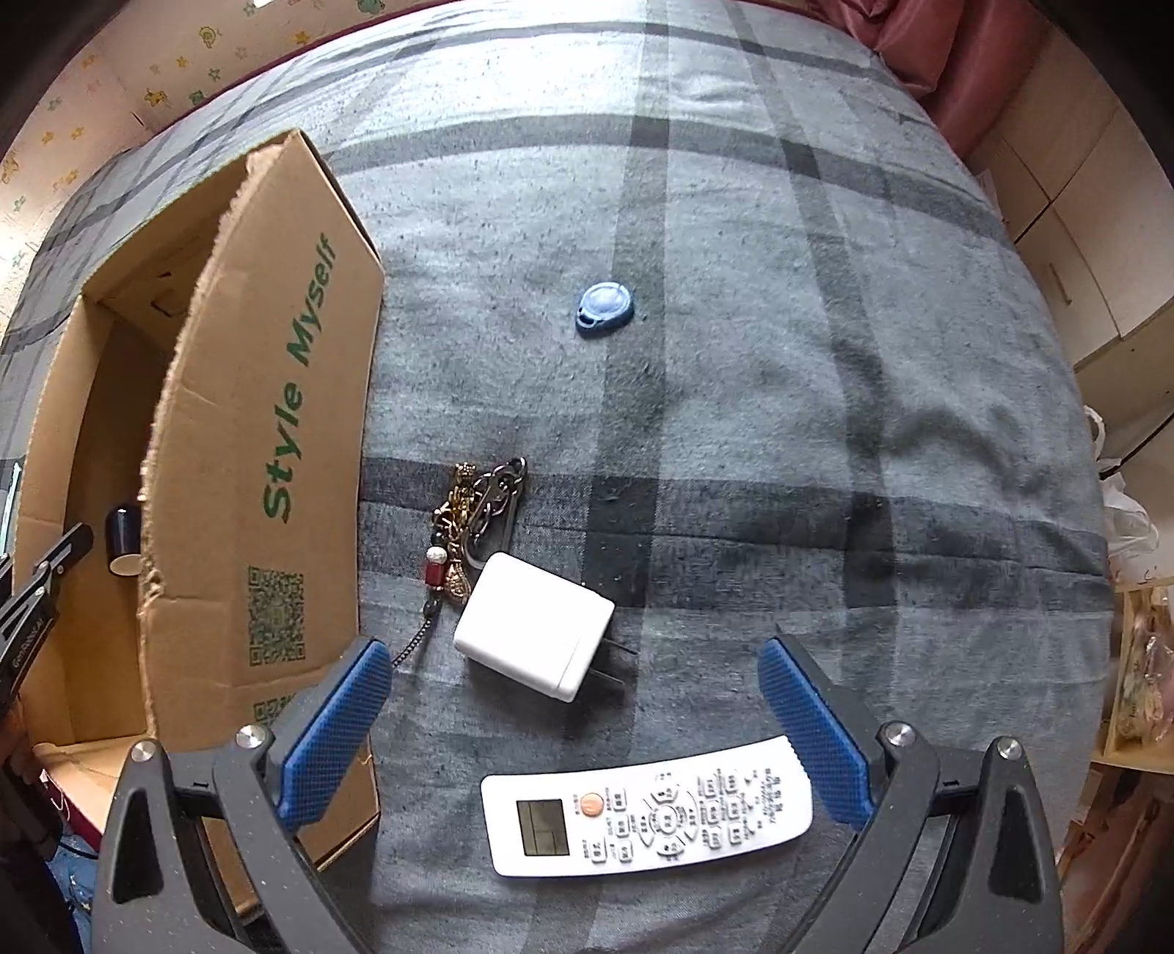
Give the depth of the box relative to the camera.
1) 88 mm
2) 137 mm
2) 137 mm
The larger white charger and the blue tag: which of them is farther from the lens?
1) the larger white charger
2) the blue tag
2) the blue tag
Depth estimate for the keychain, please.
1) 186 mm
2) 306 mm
1) 186 mm
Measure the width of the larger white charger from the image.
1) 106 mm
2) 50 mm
2) 50 mm
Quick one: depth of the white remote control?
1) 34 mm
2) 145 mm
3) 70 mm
2) 145 mm
